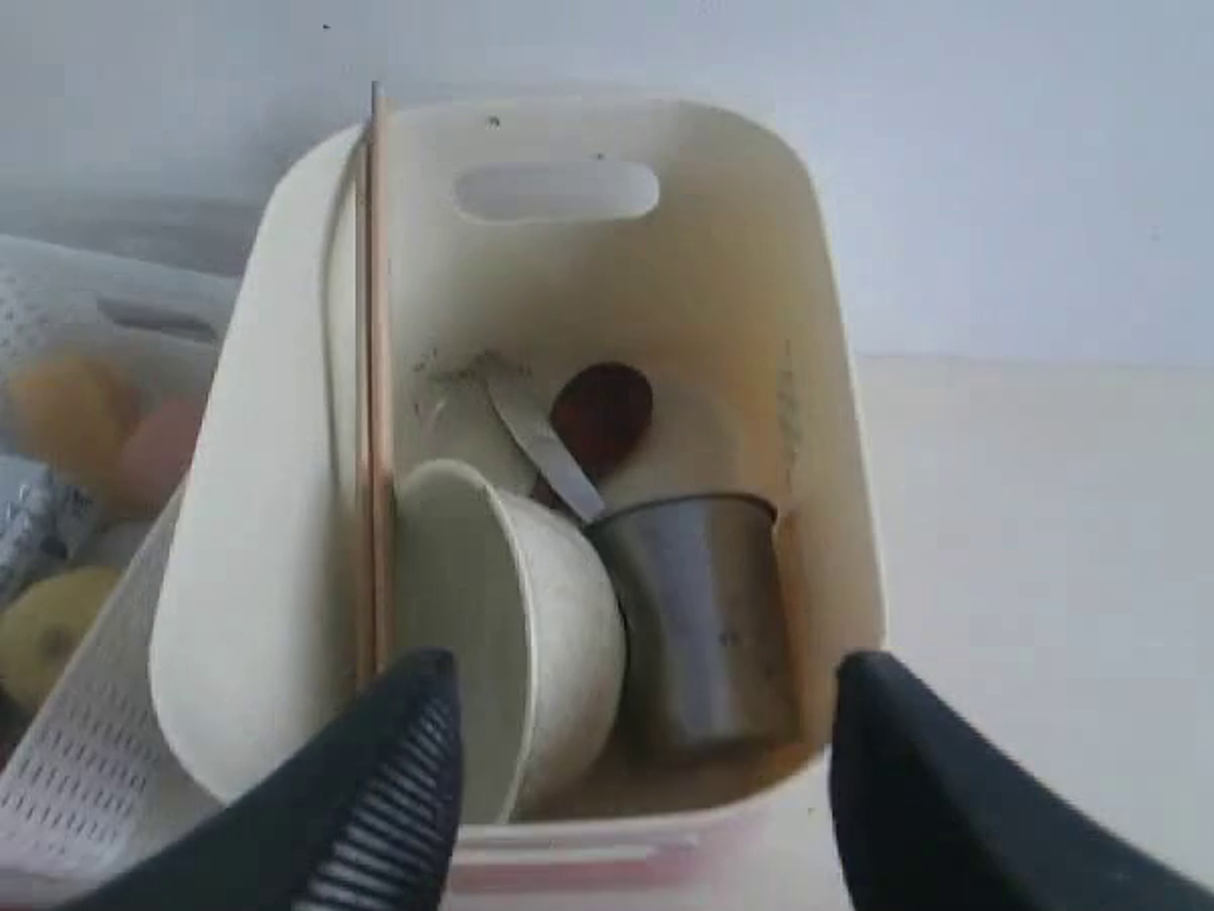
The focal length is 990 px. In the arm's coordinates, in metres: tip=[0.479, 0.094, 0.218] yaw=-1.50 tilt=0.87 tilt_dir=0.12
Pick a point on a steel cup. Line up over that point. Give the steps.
Steel cup: at (703, 615)
Spot straight below the gripper: (670, 852)
Error right in the picture ≈ 0.011 m
Error up in the picture ≈ 0.079 m
Picture right, in the arm's axes = (cos(yaw), sin(yaw)) = (cos(-1.50), sin(-1.50)) = (0.071, -0.997)
Picture up, in the arm's axes = (-sin(yaw), cos(yaw)) = (0.997, 0.071)
Move = error right · picture right + error up · picture up = 0.011 · (0.071, -0.997) + 0.079 · (0.997, 0.071) = (0.080, -0.005) m
Goal = tip + move = (0.479, 0.094) + (0.080, -0.005) = (0.559, 0.089) m
Distance to move = √(0.080² + (-0.005)²) = 0.080 m
Lined up before the move (within 0.02 m)? 0.080 ≥ 0.02, so no
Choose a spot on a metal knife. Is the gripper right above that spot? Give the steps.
Metal knife: at (540, 455)
Spot straight below the gripper: (670, 852)
Error right in the picture ≈ -0.056 m
Error up in the picture ≈ 0.174 m
Picture right, in the arm's axes = (cos(yaw), sin(yaw)) = (cos(-1.50), sin(-1.50)) = (0.071, -0.997)
Picture up, in the arm's axes = (-sin(yaw), cos(yaw)) = (0.997, 0.071)
Move = error right · picture right + error up · picture up = -0.056 · (0.071, -0.997) + 0.174 · (0.997, 0.071) = (0.170, 0.068) m
Goal = tip + move = (0.479, 0.094) + (0.170, 0.068) = (0.649, 0.162) m
Distance to move = √(0.170² + 0.068²) = 0.183 m
Lined up (within 0.02 m)? 0.183 ≥ 0.02, so no
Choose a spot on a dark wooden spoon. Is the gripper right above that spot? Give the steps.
Dark wooden spoon: at (602, 415)
Spot straight below the gripper: (670, 852)
Error right in the picture ≈ -0.028 m
Error up in the picture ≈ 0.183 m
Picture right, in the arm's axes = (cos(yaw), sin(yaw)) = (cos(-1.50), sin(-1.50)) = (0.071, -0.997)
Picture up, in the arm's axes = (-sin(yaw), cos(yaw)) = (0.997, 0.071)
Move = error right · picture right + error up · picture up = -0.028 · (0.071, -0.997) + 0.183 · (0.997, 0.071) = (0.180, 0.041) m
Goal = tip + move = (0.479, 0.094) + (0.180, 0.041) = (0.659, 0.135) m
Distance to move = √(0.180² + 0.041²) = 0.185 m
Lined up (within 0.02 m)? 0.185 ≥ 0.02, so no
